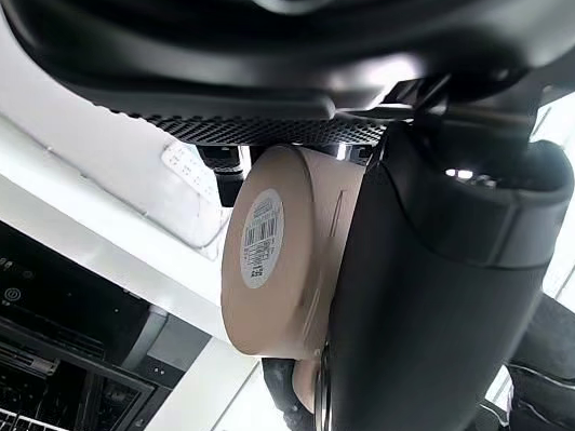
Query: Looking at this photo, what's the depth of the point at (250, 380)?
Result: roughly 20.1 inches
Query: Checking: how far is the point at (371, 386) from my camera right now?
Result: roughly 2.8 inches
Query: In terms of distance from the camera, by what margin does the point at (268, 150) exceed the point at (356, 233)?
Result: roughly 1.4 inches
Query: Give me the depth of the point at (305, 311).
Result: roughly 3.3 inches
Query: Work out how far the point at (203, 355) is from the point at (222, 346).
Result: roughly 1.1 inches
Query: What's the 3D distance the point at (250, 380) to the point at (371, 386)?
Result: roughly 19.5 inches
